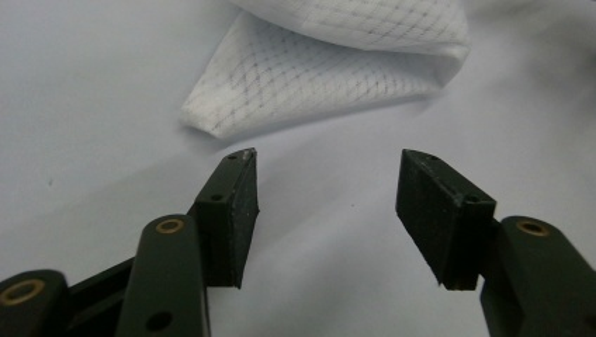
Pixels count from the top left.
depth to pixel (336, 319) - 0.116 m
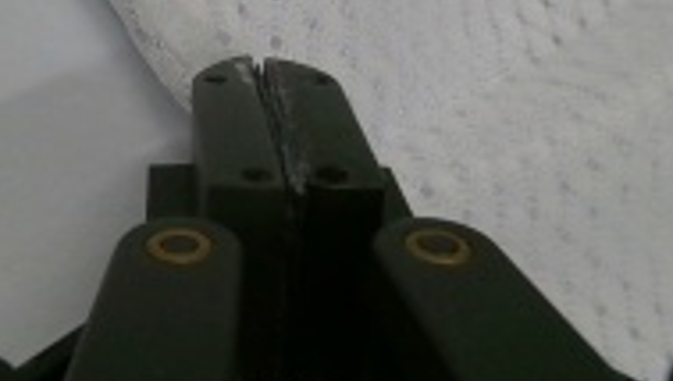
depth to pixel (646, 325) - 0.135 m
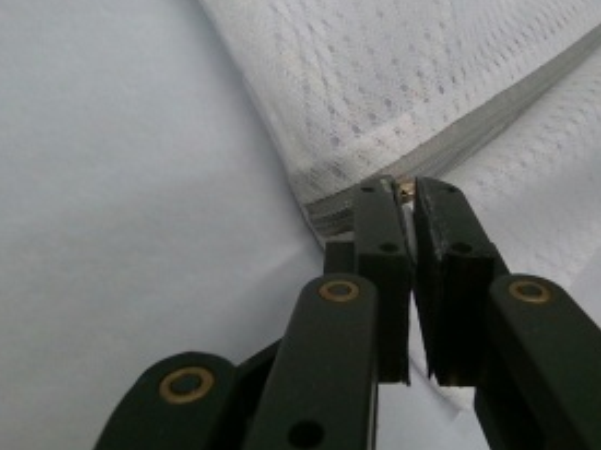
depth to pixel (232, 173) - 0.121 m
